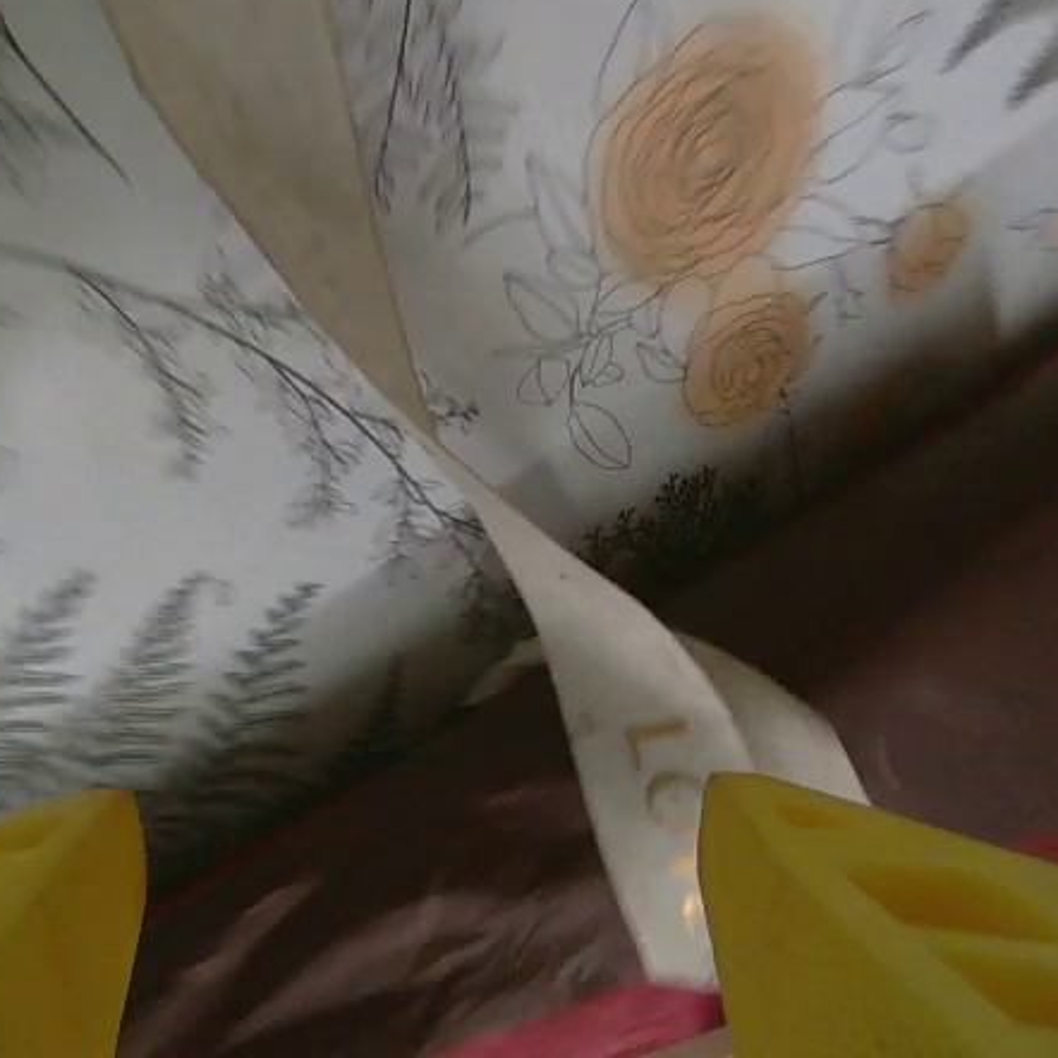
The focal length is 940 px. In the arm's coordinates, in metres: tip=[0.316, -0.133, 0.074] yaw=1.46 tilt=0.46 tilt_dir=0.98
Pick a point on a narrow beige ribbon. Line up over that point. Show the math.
Narrow beige ribbon: pixel (214, 3)
Going straight down, the gripper lands at: (236, 474)
Gap right in the image ≈ 0.006 m (as if seen from straight overhead; perspective puts the point's pixel left of the landing spot)
Gap up in the image ≈ 0.064 m
Image right, in the arm's axes = (cos(yaw), sin(yaw)) = (cos(1.46), sin(1.46)) = (0.111, 0.994)
Image up, in the arm's axes = (-sin(yaw), cos(yaw)) = (-0.994, 0.111)
Move = gap right × image right + gap up × image up = 0.006 × (0.111, 0.994) + 0.064 × (-0.994, 0.111) = (-0.063, 0.013) m
New position = tip + move = (0.316, -0.133) + (-0.063, 0.013) = (0.253, -0.120) m
Distance to move = √((-0.063)² + 0.013²) = 0.064 m
Lined up before the move (within 0.02 m)? 0.064 ≥ 0.02, so no
